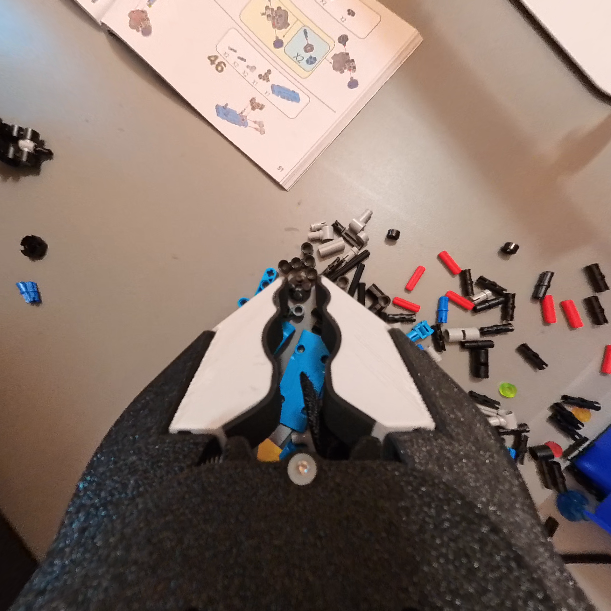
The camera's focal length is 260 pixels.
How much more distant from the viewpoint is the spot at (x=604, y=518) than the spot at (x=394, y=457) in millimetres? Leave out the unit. 52
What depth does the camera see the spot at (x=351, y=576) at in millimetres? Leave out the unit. 39
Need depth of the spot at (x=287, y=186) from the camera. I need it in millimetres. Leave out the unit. 167
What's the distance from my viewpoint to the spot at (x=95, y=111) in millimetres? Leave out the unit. 185
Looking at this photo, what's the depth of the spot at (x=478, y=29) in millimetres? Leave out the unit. 158
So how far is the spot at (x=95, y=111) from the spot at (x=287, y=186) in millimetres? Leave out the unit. 154
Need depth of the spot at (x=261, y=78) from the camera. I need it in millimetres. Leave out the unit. 169
